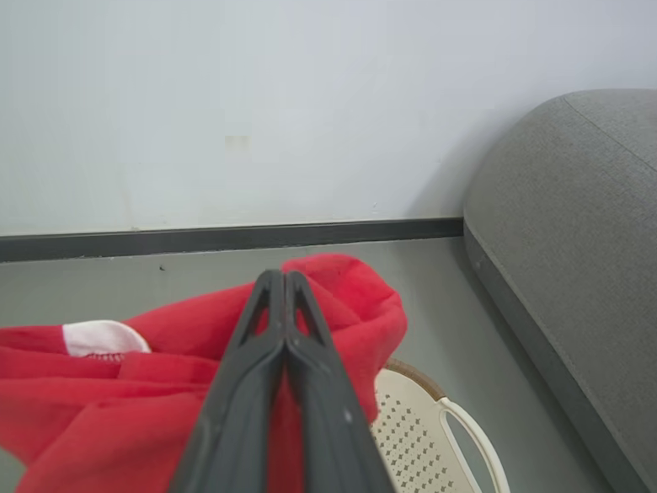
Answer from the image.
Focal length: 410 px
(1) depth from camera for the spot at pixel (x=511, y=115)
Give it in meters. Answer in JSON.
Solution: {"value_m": 0.654}
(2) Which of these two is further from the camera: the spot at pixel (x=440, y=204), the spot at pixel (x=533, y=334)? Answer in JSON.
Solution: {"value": "spot at pixel (x=440, y=204)"}
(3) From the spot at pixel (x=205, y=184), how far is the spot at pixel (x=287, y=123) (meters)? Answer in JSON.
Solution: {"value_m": 0.147}
